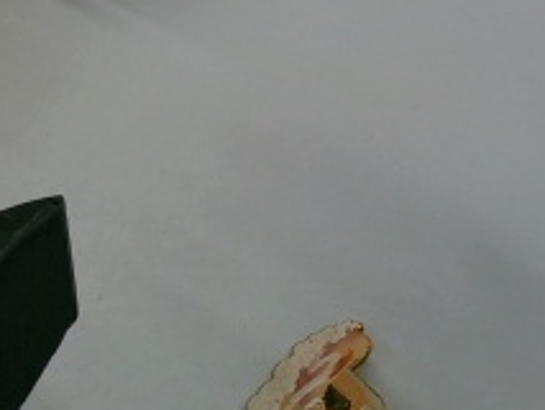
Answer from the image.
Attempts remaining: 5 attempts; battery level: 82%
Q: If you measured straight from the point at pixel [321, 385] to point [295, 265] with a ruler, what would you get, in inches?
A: 1.5
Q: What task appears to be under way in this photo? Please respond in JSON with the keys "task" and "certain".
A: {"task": "unclear; possibly handling or approaching the small decorative item on the surface", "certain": false}
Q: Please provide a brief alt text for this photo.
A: A decorative cream and orange item lies on a plain pale grey surface, with a dark angular object at the left.
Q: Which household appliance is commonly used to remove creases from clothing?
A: An iron
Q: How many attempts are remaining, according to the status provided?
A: There are 5 attempts remaining.
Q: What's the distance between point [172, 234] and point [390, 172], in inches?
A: 2.9
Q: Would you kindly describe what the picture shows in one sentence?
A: The picture shows a mostly bare, light grey surface with a dark, angular object at the left edge and a scallop-edged item in cream, pink and orange tones partly visible at the bottom.
